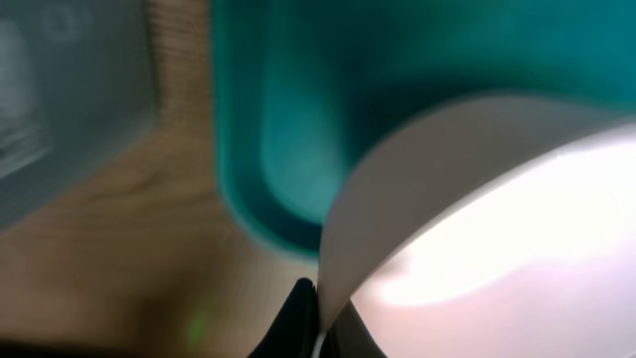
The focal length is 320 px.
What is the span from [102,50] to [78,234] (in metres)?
0.139

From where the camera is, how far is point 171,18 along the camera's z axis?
0.384ft

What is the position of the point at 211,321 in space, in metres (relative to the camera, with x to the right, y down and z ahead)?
(-0.077, 0.102, 0.230)

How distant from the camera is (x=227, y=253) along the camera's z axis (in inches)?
7.37

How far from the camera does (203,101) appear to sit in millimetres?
135

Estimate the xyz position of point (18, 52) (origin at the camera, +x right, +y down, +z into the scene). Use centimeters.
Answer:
(-7.1, -3.0, 7.6)

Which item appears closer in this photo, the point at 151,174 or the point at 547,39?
the point at 547,39

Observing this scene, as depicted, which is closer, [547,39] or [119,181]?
[547,39]

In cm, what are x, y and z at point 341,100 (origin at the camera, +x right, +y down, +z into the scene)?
(0.9, -3.1, 12.8)

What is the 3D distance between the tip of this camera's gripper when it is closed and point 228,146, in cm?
6.8

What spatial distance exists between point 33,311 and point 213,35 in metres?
0.275

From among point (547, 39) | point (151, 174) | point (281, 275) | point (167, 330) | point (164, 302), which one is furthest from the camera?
point (167, 330)

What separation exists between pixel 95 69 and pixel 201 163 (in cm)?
6.1

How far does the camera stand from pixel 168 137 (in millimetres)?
147

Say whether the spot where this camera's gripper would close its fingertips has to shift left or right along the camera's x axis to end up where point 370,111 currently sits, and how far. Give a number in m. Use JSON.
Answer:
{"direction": "right", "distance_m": 0.022}

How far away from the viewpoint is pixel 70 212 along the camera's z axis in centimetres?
18.1

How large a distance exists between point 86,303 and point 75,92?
0.206 metres

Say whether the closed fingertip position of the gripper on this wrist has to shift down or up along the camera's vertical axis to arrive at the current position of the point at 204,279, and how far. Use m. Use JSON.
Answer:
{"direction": "down", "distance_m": 0.030}

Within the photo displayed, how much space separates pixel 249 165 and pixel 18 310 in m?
0.253

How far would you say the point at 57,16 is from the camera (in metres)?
0.083

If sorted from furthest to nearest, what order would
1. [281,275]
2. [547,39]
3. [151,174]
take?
1. [281,275]
2. [151,174]
3. [547,39]

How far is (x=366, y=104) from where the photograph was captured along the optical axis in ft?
0.423

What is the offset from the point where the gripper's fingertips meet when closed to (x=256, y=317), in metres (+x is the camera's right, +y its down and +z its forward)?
(-0.042, 0.062, 0.127)

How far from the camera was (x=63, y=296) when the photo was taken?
23.1cm

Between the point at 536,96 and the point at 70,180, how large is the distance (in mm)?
162

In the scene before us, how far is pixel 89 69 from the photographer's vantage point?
3.82 inches

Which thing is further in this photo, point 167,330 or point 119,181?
point 167,330
